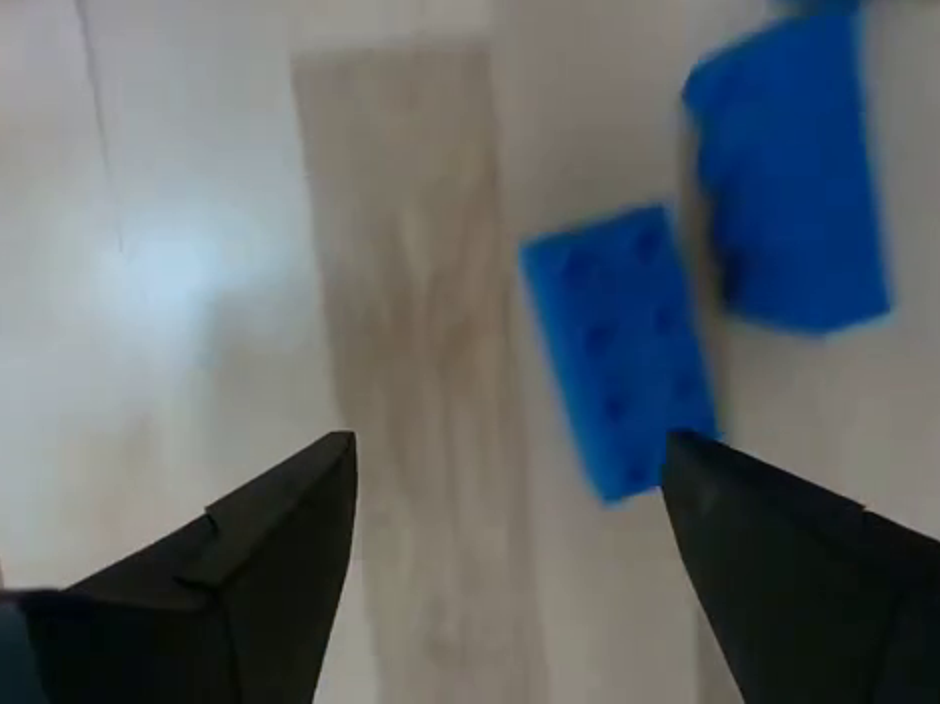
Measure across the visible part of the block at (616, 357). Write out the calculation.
Real span ≈ 3.3 cm
Opposite edges: (556, 376), (695, 334)
Apparent span = √((695 − 556)² + (376 − 334)²) = 145 px
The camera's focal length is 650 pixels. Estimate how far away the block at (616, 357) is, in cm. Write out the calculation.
Distance from the camera = focal length × real span ÷ apparent span = 650 × 3.3 ÷ 145 = 14.8 cm
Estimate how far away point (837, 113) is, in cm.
13.0
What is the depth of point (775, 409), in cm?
17.6
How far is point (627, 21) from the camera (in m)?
0.15
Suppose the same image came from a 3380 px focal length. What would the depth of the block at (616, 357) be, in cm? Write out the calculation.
Distance from the camera = focal length × real span ÷ apparent span = 3380 × 3.3 ÷ 145 = 76.9 cm
